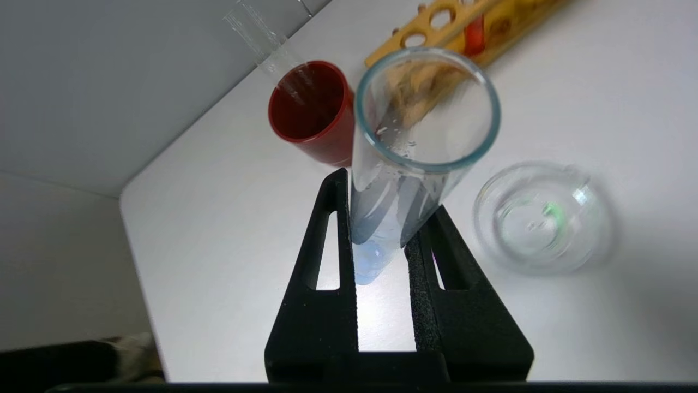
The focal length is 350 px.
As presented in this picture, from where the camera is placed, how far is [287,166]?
0.425 m

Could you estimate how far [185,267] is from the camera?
1.480 ft

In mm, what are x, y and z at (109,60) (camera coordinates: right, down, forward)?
(-263, -149, 389)

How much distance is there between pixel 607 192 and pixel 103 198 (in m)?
0.644

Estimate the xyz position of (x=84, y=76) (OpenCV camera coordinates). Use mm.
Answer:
(-292, -131, 389)

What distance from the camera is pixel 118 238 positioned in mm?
629

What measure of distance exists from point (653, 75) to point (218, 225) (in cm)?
46.8

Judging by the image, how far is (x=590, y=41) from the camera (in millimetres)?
321

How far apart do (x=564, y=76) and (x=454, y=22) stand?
12.5 centimetres

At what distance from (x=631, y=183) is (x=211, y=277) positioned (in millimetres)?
435

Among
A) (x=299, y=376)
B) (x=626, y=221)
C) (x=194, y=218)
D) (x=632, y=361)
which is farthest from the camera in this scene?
(x=194, y=218)

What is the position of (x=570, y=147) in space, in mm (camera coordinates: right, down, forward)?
(197, -40, 306)

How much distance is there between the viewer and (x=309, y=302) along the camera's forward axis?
8.0cm

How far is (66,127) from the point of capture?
42.5cm

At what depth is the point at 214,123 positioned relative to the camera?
494 millimetres

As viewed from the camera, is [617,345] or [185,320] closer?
[617,345]

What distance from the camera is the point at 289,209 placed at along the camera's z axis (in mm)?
409

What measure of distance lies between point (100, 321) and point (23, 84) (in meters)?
0.665

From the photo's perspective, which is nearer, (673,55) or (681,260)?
(681,260)

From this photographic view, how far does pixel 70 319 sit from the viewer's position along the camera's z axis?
0.756 metres

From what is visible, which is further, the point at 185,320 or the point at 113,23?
the point at 185,320

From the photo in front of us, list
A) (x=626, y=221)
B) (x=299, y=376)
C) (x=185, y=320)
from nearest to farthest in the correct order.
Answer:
(x=299, y=376) → (x=626, y=221) → (x=185, y=320)

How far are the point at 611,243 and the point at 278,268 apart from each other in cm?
31.2
